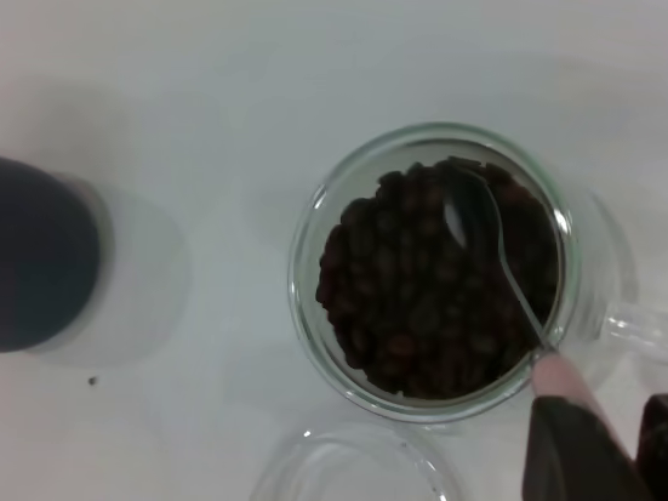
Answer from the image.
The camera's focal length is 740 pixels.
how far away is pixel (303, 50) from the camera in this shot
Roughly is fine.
34 cm.
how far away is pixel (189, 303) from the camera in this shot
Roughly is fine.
35 cm.
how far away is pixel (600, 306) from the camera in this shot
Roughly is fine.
27 cm.
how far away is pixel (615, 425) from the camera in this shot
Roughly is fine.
27 cm.
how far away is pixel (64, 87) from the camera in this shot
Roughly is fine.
40 cm.
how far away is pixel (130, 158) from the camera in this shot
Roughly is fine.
38 cm.
